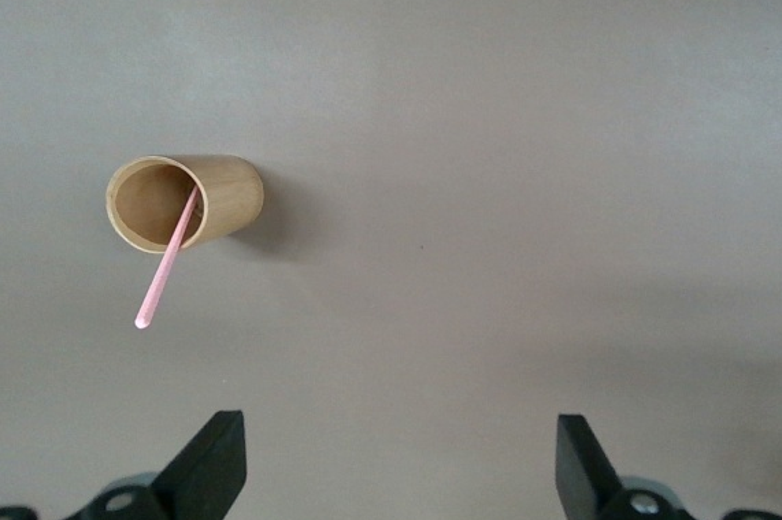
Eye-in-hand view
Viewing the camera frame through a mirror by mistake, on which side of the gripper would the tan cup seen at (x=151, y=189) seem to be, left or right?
right
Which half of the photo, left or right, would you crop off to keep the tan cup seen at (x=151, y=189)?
right
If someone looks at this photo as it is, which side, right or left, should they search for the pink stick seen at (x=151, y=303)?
left
